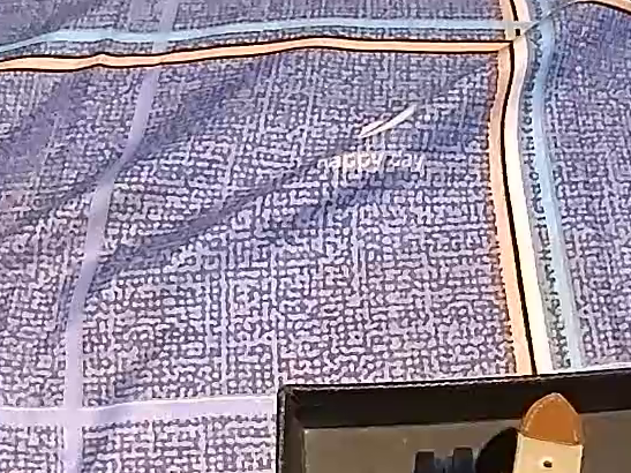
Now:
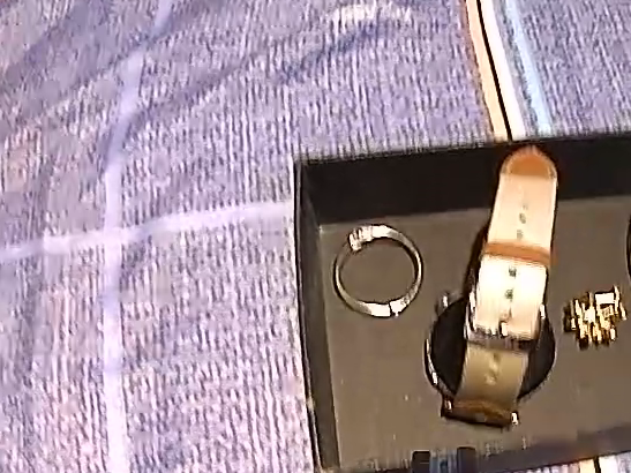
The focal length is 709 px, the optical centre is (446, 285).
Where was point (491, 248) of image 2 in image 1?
out of view
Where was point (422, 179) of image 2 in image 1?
[426, 404]
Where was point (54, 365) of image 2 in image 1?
out of view
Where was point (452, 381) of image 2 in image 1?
out of view
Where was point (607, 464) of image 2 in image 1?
out of view
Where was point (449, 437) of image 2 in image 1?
out of view
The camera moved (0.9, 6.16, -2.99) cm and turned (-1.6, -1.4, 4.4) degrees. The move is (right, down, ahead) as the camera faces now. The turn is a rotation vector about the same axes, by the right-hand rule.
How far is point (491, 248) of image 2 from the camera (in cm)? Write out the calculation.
In image 1: out of view, so can't triangulate
Depth ≈ 17.7 cm
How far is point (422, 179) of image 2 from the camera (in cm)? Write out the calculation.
In image 1: (426, 404)
Lens distortion: small
Corrected for the turn = (426, 404) rotated by (1.6, 1.4, -4.4) degrees = (452, 384)
Parallax in y = 384 - 179 = 205 px
Pixels from centre = 384 - 285 = 99 px
Depth = (focal length · move down - pixels from centre · move ahead) / parallax = (709 · 6.16 - 99 · (-2.99)) / 205 = (4367.44 - (-296.01)) / 205 = 4663.45 / 205 = 22.7 cm
